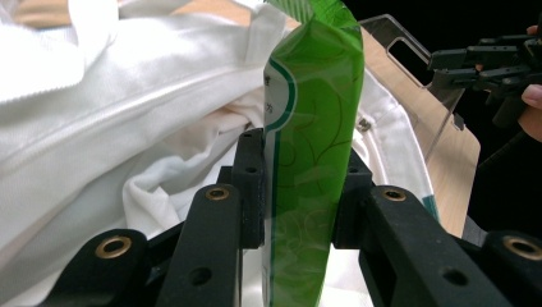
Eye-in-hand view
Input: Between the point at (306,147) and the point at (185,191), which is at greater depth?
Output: the point at (185,191)
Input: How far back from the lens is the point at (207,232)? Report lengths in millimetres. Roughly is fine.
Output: around 62 millimetres
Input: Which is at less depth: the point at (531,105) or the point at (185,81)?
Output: the point at (185,81)
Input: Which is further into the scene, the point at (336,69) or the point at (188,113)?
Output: the point at (188,113)
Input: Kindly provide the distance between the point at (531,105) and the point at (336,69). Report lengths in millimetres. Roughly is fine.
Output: around 391 millimetres
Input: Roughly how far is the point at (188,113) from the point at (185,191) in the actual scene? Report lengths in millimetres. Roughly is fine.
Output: around 54 millimetres
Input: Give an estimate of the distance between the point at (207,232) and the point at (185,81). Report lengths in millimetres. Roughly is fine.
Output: around 130 millimetres
